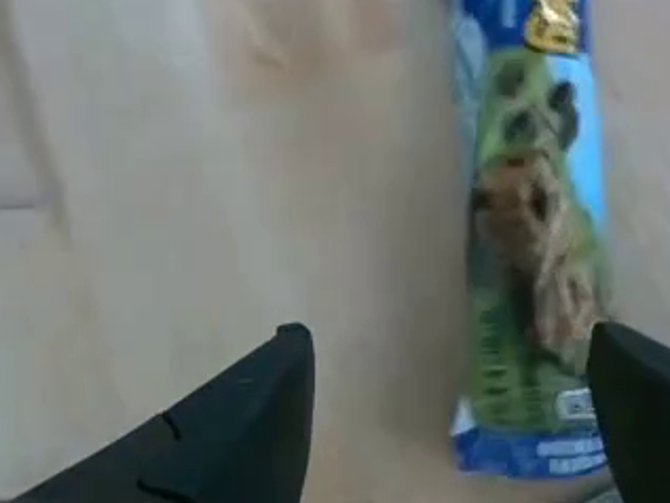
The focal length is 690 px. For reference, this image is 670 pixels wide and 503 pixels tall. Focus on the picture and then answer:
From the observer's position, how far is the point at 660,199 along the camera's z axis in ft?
0.48

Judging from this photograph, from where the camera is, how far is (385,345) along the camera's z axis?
0.15 metres

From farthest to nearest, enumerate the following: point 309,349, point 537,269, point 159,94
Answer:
point 159,94, point 537,269, point 309,349

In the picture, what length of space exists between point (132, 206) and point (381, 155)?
5.9cm

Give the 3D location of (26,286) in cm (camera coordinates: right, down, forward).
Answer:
(-7.0, 0.8, 16.6)

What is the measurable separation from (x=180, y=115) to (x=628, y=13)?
109 millimetres

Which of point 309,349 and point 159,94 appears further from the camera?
point 159,94

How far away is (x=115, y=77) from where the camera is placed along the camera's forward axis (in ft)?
0.57

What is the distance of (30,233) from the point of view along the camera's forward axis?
0.552 ft

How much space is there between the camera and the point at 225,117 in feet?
0.55

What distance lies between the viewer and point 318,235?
6.20 inches

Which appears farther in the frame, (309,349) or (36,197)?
(36,197)

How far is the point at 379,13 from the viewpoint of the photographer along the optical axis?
16.6 centimetres

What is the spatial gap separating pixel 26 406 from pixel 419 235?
3.76 inches

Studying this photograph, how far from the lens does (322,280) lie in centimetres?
15.5

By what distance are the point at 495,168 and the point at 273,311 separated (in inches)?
2.28

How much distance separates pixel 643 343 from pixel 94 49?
0.14 metres

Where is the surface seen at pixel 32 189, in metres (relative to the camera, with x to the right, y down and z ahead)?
(-0.071, -0.015, 0.170)

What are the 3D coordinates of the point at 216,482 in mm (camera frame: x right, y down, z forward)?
(-11, 21, 65)

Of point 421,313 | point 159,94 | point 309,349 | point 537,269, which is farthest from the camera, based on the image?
point 159,94

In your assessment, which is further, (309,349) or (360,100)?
(360,100)

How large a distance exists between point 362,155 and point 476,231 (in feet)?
0.12

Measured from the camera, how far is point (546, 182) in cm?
13.3
